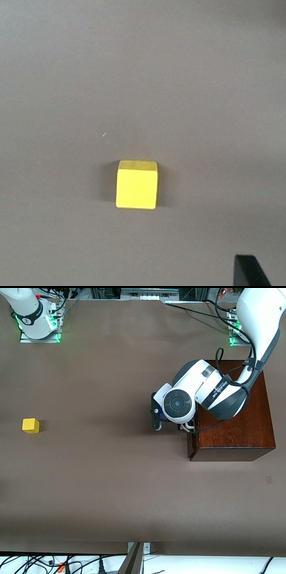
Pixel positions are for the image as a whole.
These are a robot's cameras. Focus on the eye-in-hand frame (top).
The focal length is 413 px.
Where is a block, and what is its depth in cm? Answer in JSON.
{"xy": [136, 183], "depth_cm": 50.0}
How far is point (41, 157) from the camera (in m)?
0.55
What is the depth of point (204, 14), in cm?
52.0
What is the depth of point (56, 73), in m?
0.53
